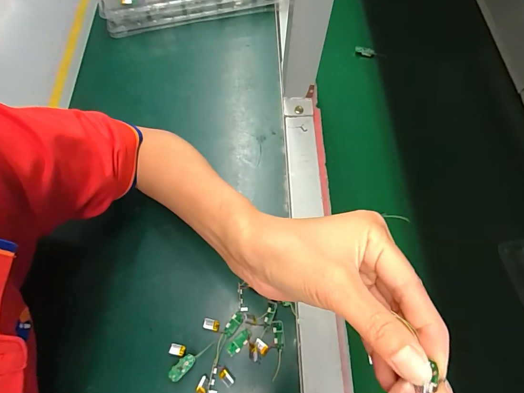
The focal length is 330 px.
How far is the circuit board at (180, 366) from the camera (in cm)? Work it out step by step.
Edges: (194, 355), (169, 380)
Physical size ≈ 3.4 cm
Size in the image = √((194 - 169)² + (380 - 355)²) = 35 px
Depth = focal length × physical size / size in the image = 330 × 3.4 / 35 = 32.1 cm
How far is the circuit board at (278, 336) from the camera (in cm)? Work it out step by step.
Edges: (276, 320), (279, 349)
Physical size ≈ 3.0 cm
Size in the image = √((279 - 276)² + (349 - 320)²) = 29 px
Depth = focal length × physical size / size in the image = 330 × 3.0 / 29 = 34.1 cm
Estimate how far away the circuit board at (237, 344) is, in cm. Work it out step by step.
Edges: (247, 330), (228, 353)
Physical size ≈ 3.0 cm
Size in the image = √((247 - 228)² + (353 - 330)²) = 30 px
Depth = focal length × physical size / size in the image = 330 × 3.0 / 30 = 33.0 cm
